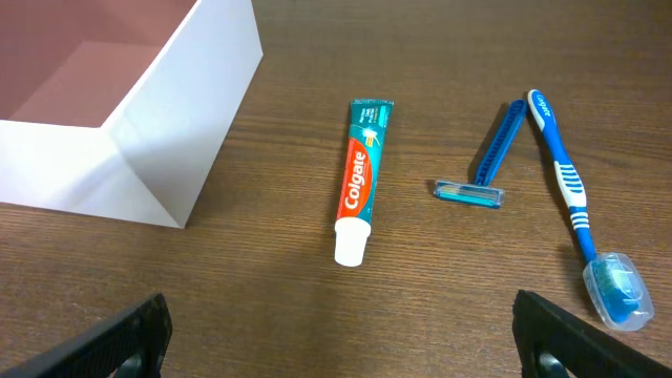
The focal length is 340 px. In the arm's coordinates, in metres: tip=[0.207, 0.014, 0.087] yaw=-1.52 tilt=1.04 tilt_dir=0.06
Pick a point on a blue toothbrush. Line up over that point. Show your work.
Blue toothbrush: pixel (612, 278)
Where the gripper would land: (337, 364)
Error right in the picture: about 0.143 m
Error up in the picture: about 0.036 m
Picture right, in the arm's axes = (cos(yaw), sin(yaw)) = (cos(-1.52), sin(-1.52)) = (0.051, -0.999)
Picture up, in the arm's axes = (-sin(yaw), cos(yaw)) = (0.999, 0.051)
Move = error right * picture right + error up * picture up = 0.143 * (0.051, -0.999) + 0.036 * (0.999, 0.051) = (0.043, -0.141) m
New position = tip + move = (0.207, 0.014) + (0.043, -0.141) = (0.250, -0.127) m
Length of the move = sqrt(0.043^2 + (-0.141)^2) = 0.147 m
Lined up to begin with (within 0.02 m)? 0.147 >= 0.02, so no
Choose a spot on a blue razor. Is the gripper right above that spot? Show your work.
Blue razor: pixel (475, 193)
Where the gripper would land: (337, 364)
Error right in the picture: about 0.089 m
Error up in the picture: about 0.098 m
Picture right, in the arm's axes = (cos(yaw), sin(yaw)) = (cos(-1.52), sin(-1.52)) = (0.051, -0.999)
Picture up, in the arm's axes = (-sin(yaw), cos(yaw)) = (0.999, 0.051)
Move = error right * picture right + error up * picture up = 0.089 * (0.051, -0.999) + 0.098 * (0.999, 0.051) = (0.102, -0.084) m
New position = tip + move = (0.207, 0.014) + (0.102, -0.084) = (0.309, -0.070) m
Length of the move = sqrt(0.102^2 + (-0.084)^2) = 0.132 m
Lined up (within 0.02 m)? 0.132 >= 0.02, so no
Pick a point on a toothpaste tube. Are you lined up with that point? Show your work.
Toothpaste tube: pixel (370, 110)
Where the gripper would land: (337, 364)
Error right in the picture: about 0.026 m
Error up in the picture: about 0.171 m
Picture right, in the arm's axes = (cos(yaw), sin(yaw)) = (cos(-1.52), sin(-1.52)) = (0.051, -0.999)
Picture up, in the arm's axes = (-sin(yaw), cos(yaw)) = (0.999, 0.051)
Move = error right * picture right + error up * picture up = 0.026 * (0.051, -0.999) + 0.171 * (0.999, 0.051) = (0.172, -0.017) m
New position = tip + move = (0.207, 0.014) + (0.172, -0.017) = (0.379, -0.003) m
Length of the move = sqrt(0.172^2 + (-0.017)^2) = 0.173 m
Lined up (within 0.02 m)? 0.173 >= 0.02, so no
